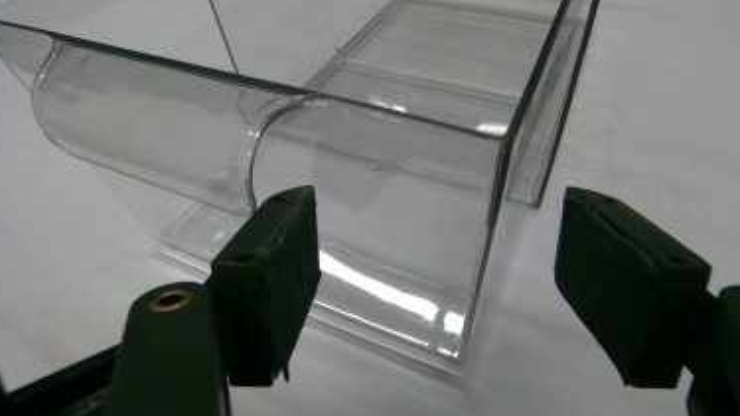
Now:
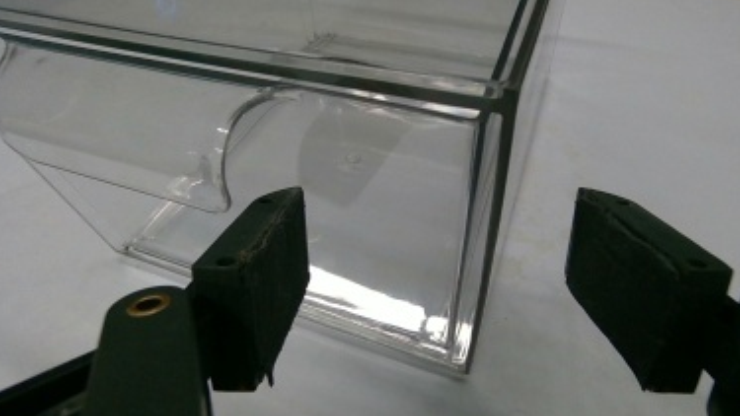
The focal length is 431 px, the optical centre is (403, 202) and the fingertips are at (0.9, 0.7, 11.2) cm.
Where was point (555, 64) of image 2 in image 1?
[599, 23]
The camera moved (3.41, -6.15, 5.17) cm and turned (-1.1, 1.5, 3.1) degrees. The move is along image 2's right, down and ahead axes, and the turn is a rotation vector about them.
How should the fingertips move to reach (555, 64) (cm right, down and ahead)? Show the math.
Match in image 1: (599, 23)
Lens distortion: small
Corrected for the turn = (599, 23) rotated by (1.1, -1.5, -3.1) degrees = (577, 5)
Disparity in y = 5 - 64 = -59 px
Pixels from centre = 5 - 202 = -197 px
Depth = (focal length * move down - pixels from centre * move ahead) / disparity = (431 * (-6.15) - (-197) * 5.17) / (-59) = (-2650.65 - (-1018.49)) / (-59) = -1632.16 / (-59) = 27.7 cm
Right of the camera ~ 9.8 cm
Down from the camera ~ -9.0 cm
From the fingertips = (right, down, depth) - fingertips = (9.8, -9.0, 27.7) - (0.9, 0.7, 11.2) = (8.9, -9.7, 16.5) cm
If I closed now, would that point be between the fingertips? no
